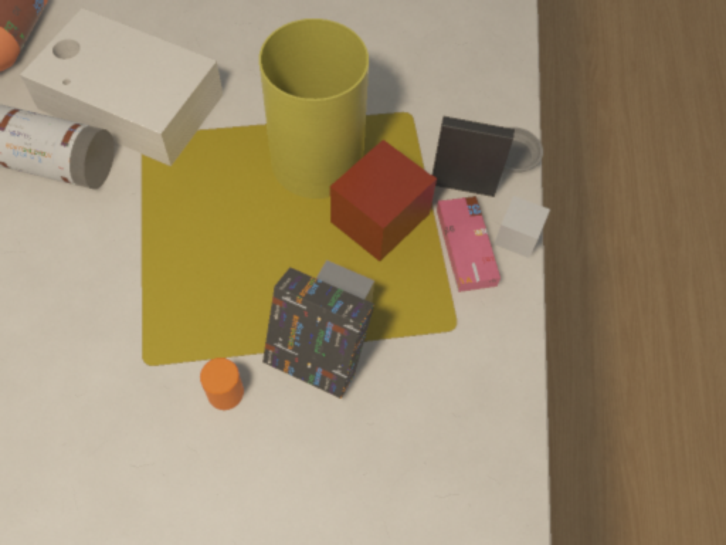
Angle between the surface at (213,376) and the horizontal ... 0°
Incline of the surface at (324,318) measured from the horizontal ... 68°
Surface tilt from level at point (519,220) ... 0°
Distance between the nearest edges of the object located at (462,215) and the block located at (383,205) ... 0.8 centimetres
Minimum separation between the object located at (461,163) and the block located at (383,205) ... 2.8 centimetres
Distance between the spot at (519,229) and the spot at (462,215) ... 5.8 centimetres
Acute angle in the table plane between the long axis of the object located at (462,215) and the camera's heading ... 14°
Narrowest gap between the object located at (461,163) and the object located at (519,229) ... 2.4 centimetres
